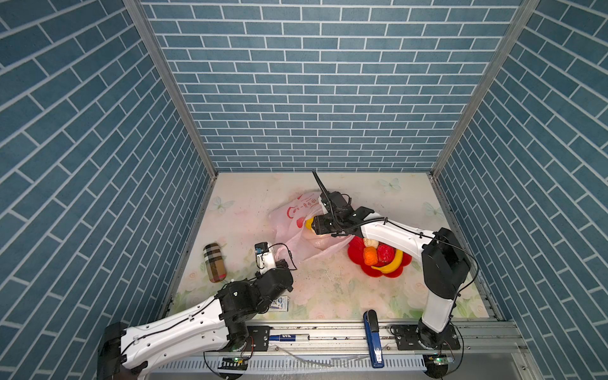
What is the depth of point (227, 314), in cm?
50.9
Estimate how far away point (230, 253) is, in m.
0.948
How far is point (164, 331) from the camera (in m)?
0.464
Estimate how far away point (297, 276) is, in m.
0.886
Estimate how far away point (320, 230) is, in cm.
79.1
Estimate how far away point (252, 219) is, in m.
1.057
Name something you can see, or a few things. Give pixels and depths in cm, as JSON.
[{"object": "orange fruit", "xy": [370, 252], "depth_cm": 88.9}, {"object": "blue black stapler", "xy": [370, 314], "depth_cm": 75.7}, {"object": "plaid brown cylinder case", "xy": [216, 267], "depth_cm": 87.5}]
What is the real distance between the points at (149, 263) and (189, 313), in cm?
41.5
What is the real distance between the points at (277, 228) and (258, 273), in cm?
20.3
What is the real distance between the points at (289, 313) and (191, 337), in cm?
36.8
